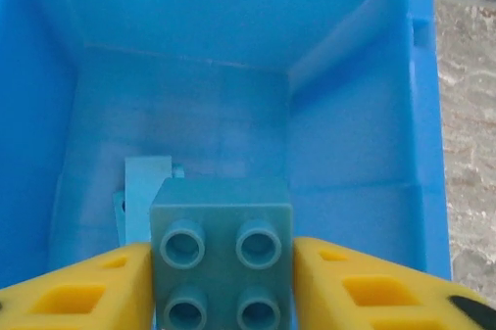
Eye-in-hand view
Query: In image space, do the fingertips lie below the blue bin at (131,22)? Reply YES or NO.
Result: YES.
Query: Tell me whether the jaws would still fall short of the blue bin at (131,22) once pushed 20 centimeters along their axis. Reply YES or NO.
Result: NO
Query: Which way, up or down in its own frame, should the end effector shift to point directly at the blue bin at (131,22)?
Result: For pointing at the blue bin at (131,22), the required vertical shift in the gripper frame is up.
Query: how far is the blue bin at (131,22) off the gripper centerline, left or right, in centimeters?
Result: Measured sideways from the fingers, the position of the blue bin at (131,22) is 4.3 centimeters left.
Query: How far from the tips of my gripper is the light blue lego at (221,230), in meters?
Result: Measured at the fingertips, my distance to the light blue lego at (221,230) is 0.014 meters.
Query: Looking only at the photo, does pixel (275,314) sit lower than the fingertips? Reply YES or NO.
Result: YES.
